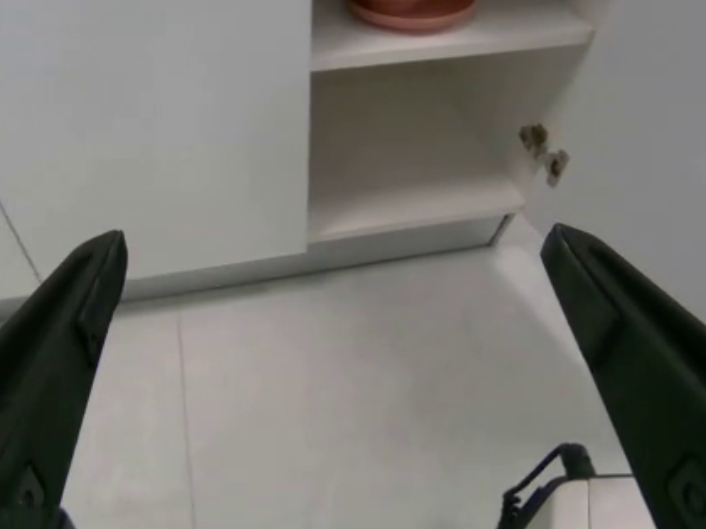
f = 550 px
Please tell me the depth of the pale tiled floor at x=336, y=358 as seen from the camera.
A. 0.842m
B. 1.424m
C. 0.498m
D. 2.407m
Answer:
A. 0.842m
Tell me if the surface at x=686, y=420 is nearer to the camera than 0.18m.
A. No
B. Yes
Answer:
B. Yes
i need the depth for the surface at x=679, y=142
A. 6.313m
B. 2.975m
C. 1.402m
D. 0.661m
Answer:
D. 0.661m
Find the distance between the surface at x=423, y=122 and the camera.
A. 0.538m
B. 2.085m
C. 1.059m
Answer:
C. 1.059m
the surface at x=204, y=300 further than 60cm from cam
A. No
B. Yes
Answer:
B. Yes
